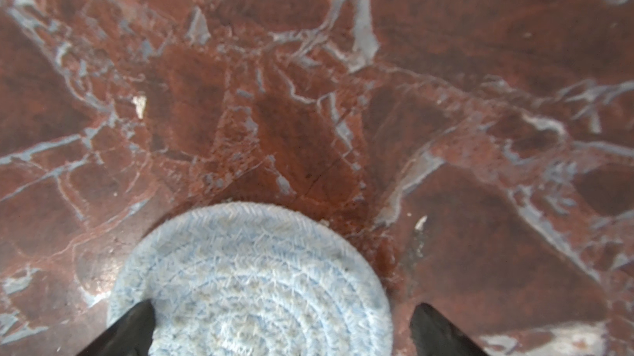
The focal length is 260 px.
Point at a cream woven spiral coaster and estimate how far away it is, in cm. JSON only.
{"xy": [266, 294], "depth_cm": 9.4}
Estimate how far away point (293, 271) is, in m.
0.091
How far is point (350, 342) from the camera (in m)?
0.099
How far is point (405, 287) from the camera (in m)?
0.100
